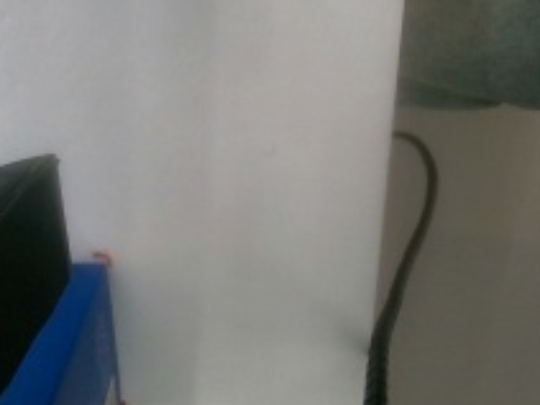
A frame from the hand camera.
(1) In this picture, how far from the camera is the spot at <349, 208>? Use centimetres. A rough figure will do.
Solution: Close to 29 cm.
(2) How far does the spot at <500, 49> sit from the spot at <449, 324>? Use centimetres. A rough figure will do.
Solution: Roughly 85 cm in a straight line.
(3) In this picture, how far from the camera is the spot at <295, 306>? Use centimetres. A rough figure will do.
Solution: I'd say 31 cm.
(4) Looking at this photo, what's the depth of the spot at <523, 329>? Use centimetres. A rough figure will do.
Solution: Roughly 116 cm from the viewpoint.
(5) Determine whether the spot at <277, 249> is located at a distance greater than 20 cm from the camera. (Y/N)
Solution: Y
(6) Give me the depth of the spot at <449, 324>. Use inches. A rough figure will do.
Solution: I'd say 44 in.
